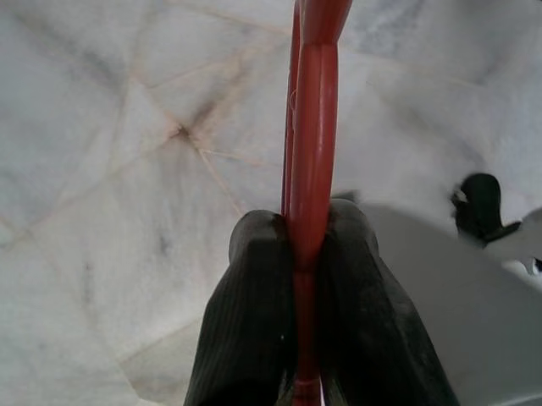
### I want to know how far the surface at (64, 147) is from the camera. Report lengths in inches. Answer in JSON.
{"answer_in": 25.0}

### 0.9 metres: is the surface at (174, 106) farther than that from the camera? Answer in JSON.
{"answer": false}

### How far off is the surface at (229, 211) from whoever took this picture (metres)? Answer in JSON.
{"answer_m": 0.626}

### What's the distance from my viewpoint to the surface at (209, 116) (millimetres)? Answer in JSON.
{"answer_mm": 611}

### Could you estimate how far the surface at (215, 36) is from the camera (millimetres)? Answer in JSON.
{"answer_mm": 600}

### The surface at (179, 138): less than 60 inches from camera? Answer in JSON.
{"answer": true}

